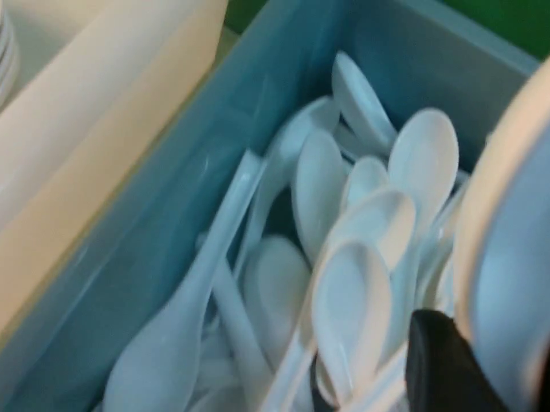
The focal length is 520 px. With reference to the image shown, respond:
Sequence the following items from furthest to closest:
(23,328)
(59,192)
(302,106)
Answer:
(302,106) → (59,192) → (23,328)

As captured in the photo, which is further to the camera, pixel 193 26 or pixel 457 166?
pixel 457 166

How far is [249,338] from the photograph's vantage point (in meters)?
0.27

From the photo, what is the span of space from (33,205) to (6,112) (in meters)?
0.05

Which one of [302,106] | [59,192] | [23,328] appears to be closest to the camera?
[23,328]

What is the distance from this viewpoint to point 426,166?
0.30m

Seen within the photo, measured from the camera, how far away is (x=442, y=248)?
28.1 centimetres

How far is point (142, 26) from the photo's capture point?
0.679ft

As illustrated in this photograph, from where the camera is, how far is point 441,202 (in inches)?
11.64

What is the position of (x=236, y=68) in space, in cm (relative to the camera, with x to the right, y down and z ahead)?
(-1.8, -6.6, 25.1)

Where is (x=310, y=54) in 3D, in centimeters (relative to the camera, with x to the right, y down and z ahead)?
(2.1, -9.0, 31.0)

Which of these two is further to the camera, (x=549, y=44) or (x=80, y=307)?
(x=549, y=44)

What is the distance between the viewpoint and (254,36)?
25.8cm

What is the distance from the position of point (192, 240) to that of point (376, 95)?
143 mm

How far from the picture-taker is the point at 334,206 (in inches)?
10.79

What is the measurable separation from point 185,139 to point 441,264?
0.15 metres

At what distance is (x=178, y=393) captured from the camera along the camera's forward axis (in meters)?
0.26

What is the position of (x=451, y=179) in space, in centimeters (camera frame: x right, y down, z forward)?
(10.3, -1.6, 29.8)

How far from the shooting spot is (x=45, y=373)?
20.6cm

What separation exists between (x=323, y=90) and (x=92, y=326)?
18.8 cm

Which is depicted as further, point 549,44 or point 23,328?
point 549,44

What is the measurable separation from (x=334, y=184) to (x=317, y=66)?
0.273 feet

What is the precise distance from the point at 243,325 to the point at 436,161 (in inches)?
5.64
